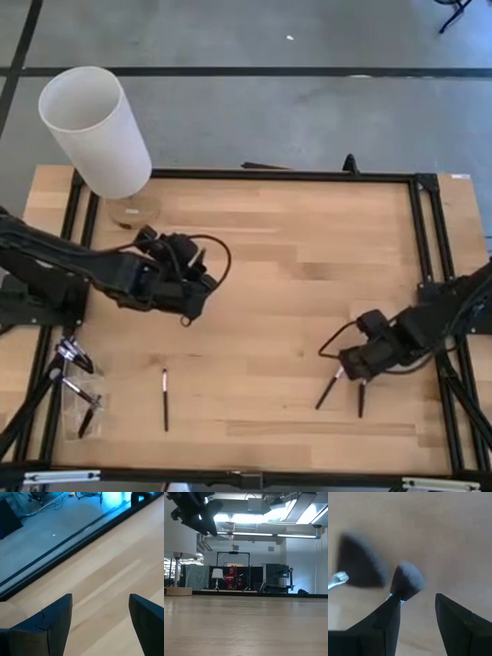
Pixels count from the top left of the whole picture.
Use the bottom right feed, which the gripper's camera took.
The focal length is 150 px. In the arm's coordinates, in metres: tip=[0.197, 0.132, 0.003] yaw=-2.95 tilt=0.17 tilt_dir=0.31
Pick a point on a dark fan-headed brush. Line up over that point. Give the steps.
Dark fan-headed brush: at (359, 566)
Where the gripper would land: (420, 594)
Error right in the picture: about -0.047 m
Error up in the picture: about 0.021 m
Picture right, in the arm's axes = (cos(yaw), sin(yaw)) = (cos(-2.95), sin(-2.95)) = (-0.982, -0.190)
Picture up, in the arm's axes = (-sin(yaw), cos(yaw)) = (0.190, -0.982)
Move = error right * picture right + error up * picture up = -0.047 * (-0.982, -0.190) + 0.021 * (0.190, -0.982) = (0.050, -0.012) m
Goal = tip + move = (0.197, 0.132) + (0.050, -0.012) = (0.247, 0.120) m
Distance to move = sqrt(0.050^2 + (-0.012)^2) = 0.051 m
Lined up already (within 0.02 m)? 0.051 >= 0.02, so no
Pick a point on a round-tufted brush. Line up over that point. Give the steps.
Round-tufted brush: at (407, 581)
Where the gripper would land: (420, 594)
Error right in the picture: about -0.010 m
Error up in the picture: about 0.011 m
Picture right, in the arm's axes = (cos(yaw), sin(yaw)) = (cos(-2.95), sin(-2.95)) = (-0.982, -0.190)
Picture up, in the arm's axes = (-sin(yaw), cos(yaw)) = (0.190, -0.982)
Move = error right * picture right + error up * picture up = -0.010 * (-0.982, -0.190) + 0.011 * (0.190, -0.982) = (0.012, -0.009) m
Goal = tip + move = (0.197, 0.132) + (0.012, -0.009) = (0.209, 0.123) m
Distance to move = sqrt(0.012^2 + (-0.009)^2) = 0.015 m
Lined up already (within 0.02 m)? 0.015 < 0.02, so yes
